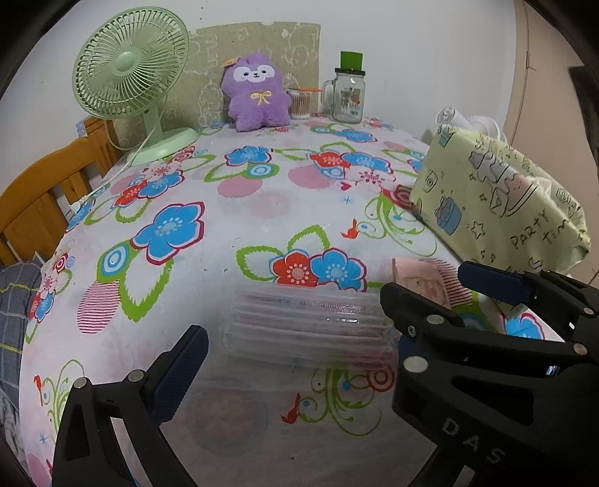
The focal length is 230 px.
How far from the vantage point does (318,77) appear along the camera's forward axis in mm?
476

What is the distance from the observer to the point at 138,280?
157 mm

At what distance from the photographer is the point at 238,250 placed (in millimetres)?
180

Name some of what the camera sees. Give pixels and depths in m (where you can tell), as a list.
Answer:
- green desk fan (131, 78)
- flowered tablecloth (179, 232): 0.196 m

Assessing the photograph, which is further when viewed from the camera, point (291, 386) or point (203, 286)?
point (203, 286)

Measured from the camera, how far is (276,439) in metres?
0.09

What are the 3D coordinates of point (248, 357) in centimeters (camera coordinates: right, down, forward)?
(-3.1, 5.5, 12.3)

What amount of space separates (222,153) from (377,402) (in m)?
0.38

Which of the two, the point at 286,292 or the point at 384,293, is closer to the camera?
the point at 384,293

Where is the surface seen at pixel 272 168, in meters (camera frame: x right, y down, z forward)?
(-0.038, -0.121, 0.281)

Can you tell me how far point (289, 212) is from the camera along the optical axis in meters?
0.21

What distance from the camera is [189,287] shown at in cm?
15.5

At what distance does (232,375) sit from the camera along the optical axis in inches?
4.52

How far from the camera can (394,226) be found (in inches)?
8.05

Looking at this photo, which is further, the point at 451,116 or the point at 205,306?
the point at 451,116

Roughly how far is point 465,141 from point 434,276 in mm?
111

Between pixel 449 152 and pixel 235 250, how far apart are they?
0.643ft

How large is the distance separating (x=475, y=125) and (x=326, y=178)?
750mm
